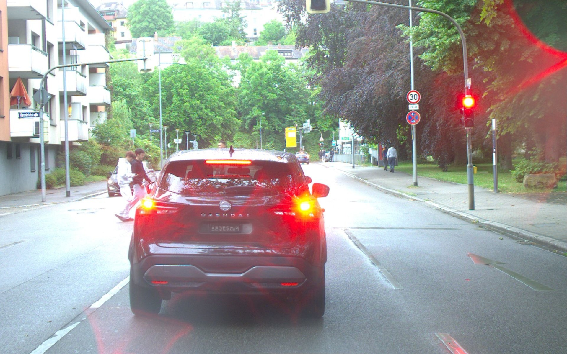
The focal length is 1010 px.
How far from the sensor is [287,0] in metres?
68.2

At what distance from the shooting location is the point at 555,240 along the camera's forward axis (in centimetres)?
1778

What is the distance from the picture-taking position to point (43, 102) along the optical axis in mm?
48773

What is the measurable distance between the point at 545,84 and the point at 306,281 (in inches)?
1258

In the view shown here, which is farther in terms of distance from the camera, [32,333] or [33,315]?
[33,315]

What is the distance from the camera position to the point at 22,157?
45623 mm

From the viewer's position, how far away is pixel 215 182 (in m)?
8.90

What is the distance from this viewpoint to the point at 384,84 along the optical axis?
177ft

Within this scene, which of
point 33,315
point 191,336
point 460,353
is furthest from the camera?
point 33,315

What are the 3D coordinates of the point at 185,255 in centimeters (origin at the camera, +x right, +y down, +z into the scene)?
(-84, 71, 880)

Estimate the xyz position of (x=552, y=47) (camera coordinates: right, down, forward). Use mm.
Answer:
(9702, -4486, 36267)

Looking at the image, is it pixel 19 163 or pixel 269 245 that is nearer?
pixel 269 245

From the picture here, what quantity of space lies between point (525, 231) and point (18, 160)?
29.9 m

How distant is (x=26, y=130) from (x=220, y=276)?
36279mm

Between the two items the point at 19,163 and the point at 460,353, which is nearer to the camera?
the point at 460,353

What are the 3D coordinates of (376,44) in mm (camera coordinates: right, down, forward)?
(5873, -7947, 62573)

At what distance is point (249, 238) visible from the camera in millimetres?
8837

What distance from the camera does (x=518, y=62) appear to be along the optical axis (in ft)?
131

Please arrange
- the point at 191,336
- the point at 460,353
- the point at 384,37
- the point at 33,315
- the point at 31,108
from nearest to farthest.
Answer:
the point at 460,353, the point at 191,336, the point at 33,315, the point at 31,108, the point at 384,37

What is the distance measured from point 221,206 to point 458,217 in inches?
689

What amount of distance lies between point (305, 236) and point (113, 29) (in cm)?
7310

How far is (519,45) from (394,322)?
29183mm

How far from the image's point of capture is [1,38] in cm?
4218
